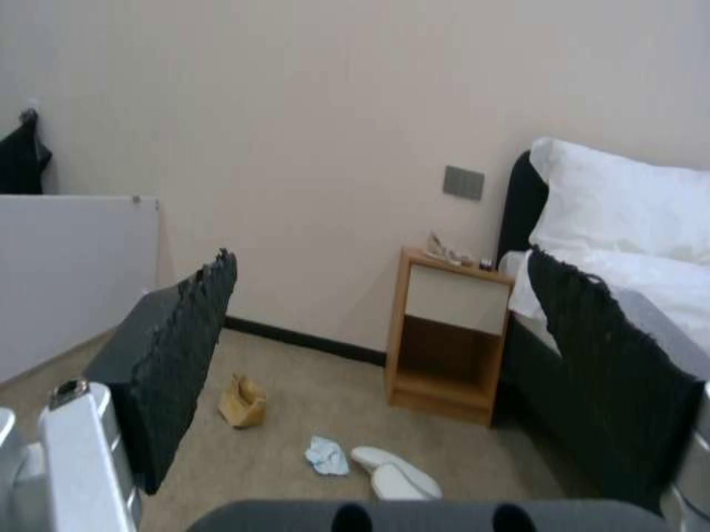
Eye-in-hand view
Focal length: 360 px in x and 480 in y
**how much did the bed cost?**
i can't tell what it cost from the photo.

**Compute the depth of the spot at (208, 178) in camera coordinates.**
About 1.59 m

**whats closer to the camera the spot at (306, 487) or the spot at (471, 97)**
The spot at (306, 487)

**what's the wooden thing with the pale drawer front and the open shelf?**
a nightstand

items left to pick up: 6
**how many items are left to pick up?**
there are 6 items left to pick up.

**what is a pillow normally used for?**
it's for resting your head on while you sleep.

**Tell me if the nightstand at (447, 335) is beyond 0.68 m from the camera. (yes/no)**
Yes

